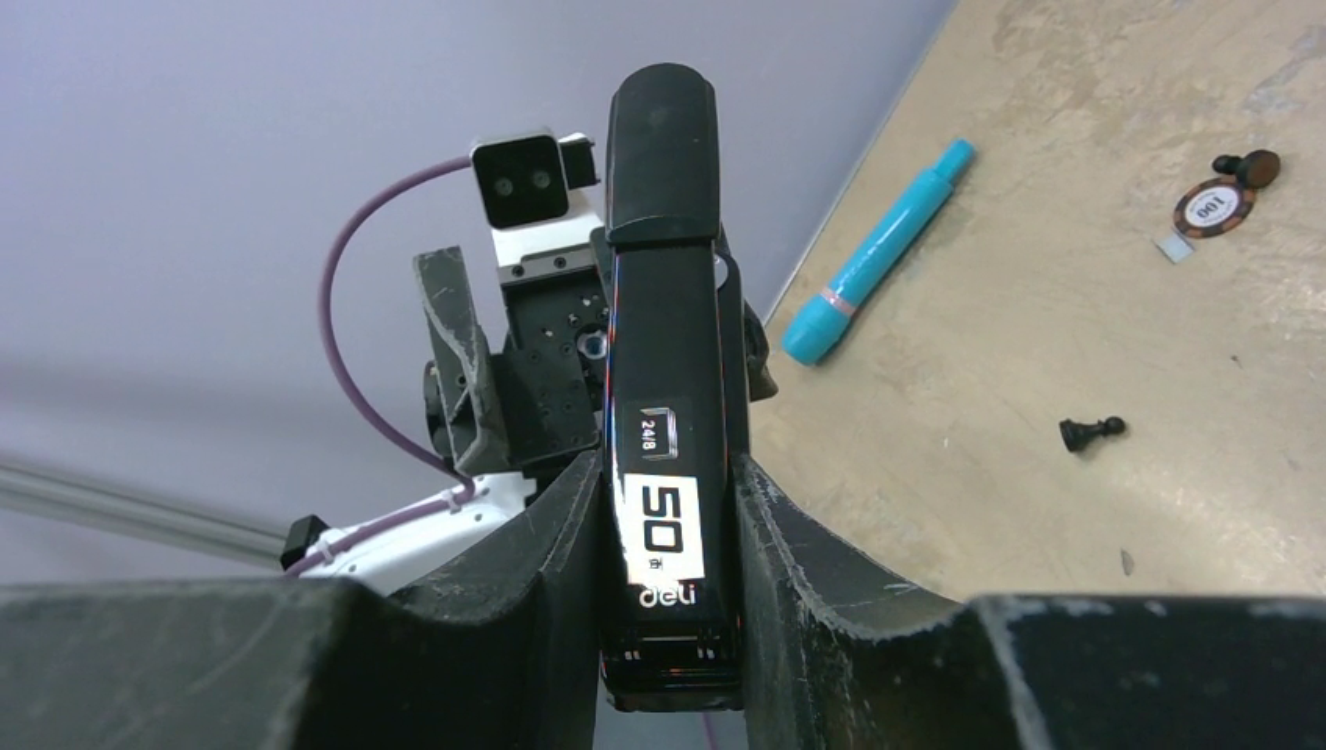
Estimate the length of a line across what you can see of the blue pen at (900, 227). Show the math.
Actual size ≈ 23.5 cm
Edges: (792, 357), (970, 144)
Size in pixels = sqrt((970 - 792)^2 + (357 - 144)^2) = 278 px
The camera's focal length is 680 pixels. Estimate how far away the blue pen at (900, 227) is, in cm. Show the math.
Depth = focal length * actual size / size in pixels = 680 * 23.5 / 278 = 57.5 cm
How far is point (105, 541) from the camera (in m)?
0.793
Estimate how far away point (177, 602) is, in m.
0.032
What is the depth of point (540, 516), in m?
0.105
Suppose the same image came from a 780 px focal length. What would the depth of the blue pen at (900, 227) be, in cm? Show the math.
Depth = focal length * actual size / size in pixels = 780 * 23.5 / 278 = 65.9 cm
